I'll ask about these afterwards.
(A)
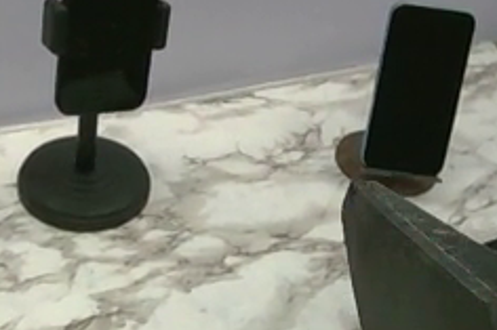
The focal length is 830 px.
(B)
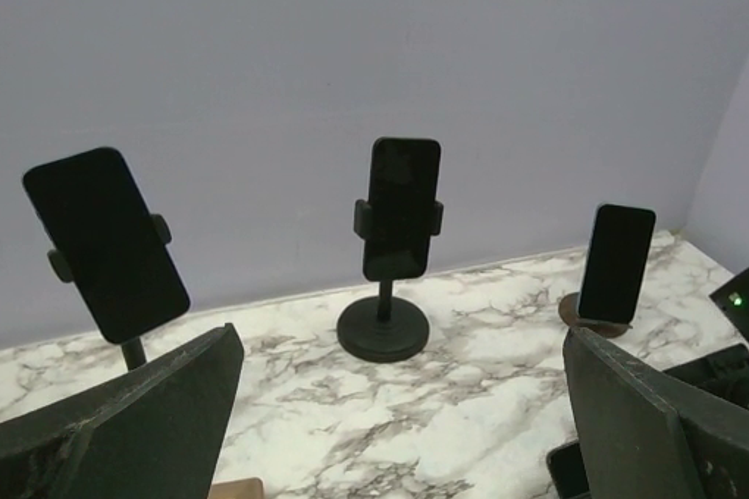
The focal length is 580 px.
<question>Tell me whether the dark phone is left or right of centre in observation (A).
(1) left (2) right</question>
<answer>2</answer>
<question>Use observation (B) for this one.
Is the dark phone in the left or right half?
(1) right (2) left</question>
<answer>1</answer>
